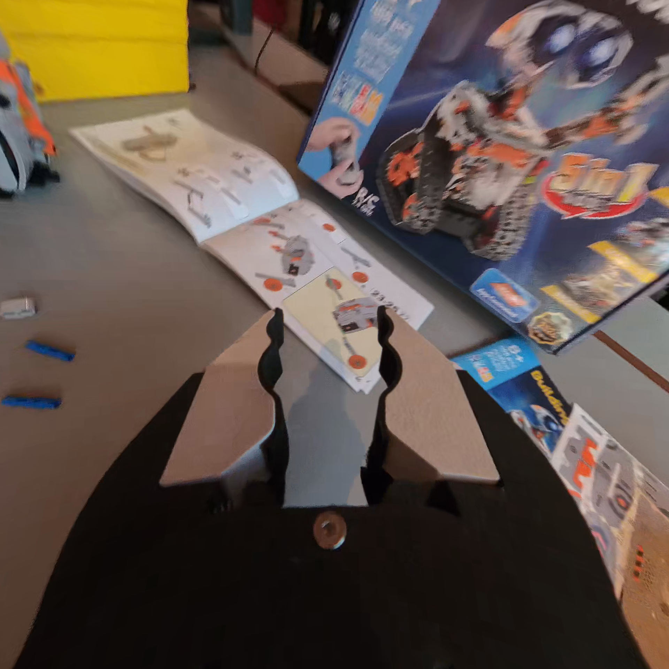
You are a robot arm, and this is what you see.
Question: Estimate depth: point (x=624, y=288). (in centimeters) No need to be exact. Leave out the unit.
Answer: 22

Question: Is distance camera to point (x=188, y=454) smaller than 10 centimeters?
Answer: yes

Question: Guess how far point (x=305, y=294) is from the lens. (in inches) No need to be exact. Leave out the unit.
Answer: 9

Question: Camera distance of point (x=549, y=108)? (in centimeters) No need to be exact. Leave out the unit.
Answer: 20

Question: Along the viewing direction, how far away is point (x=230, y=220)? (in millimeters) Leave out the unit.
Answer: 254

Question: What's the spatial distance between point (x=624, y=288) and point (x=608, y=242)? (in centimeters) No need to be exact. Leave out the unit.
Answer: 4

